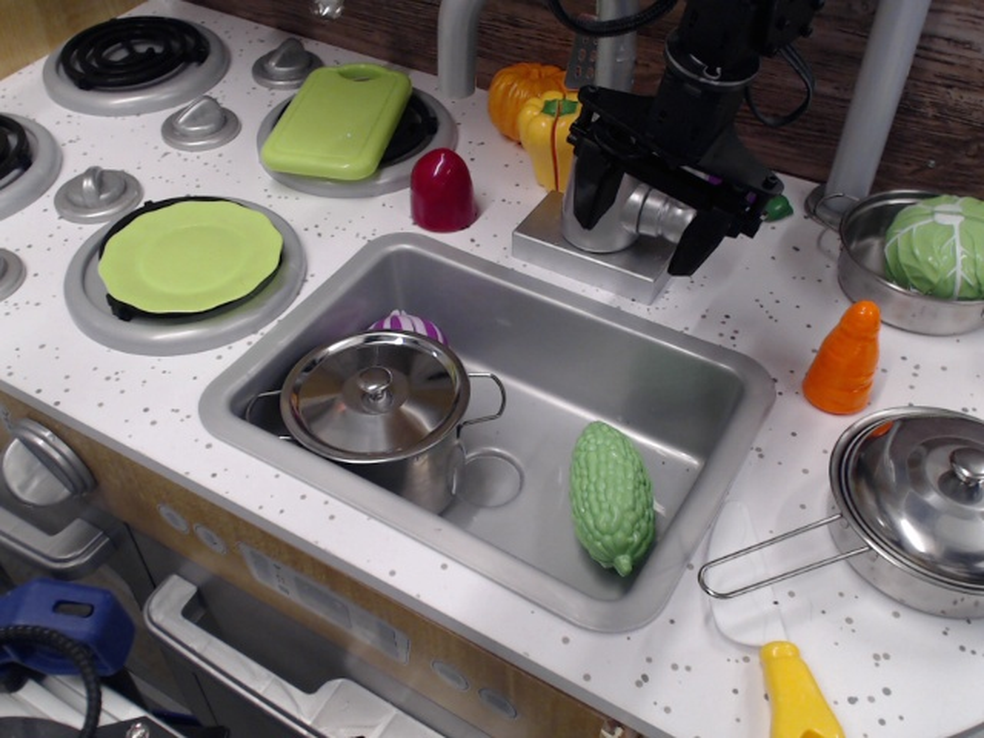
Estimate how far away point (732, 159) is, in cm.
42.1
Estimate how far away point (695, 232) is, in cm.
43.7
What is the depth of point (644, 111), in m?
0.431
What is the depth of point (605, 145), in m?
0.438
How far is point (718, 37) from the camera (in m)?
0.368
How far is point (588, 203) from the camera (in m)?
0.463
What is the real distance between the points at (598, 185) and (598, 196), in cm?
1.3
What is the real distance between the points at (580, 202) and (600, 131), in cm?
4.0
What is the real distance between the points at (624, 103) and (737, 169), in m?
0.061
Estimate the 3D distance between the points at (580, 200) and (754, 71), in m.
0.110
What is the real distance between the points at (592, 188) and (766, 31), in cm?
11.9
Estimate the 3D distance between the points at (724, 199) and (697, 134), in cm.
3.6
